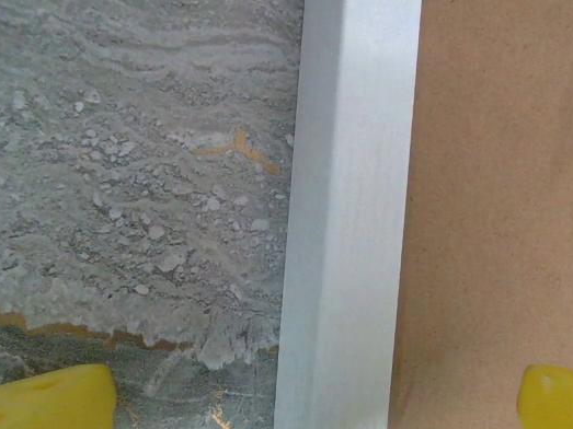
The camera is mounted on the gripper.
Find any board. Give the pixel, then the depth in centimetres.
524,184, 14 centimetres

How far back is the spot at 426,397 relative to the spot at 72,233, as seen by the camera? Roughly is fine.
3 centimetres.

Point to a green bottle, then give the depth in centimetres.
Green bottle not visible.

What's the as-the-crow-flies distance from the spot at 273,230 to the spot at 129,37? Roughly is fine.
5 centimetres.

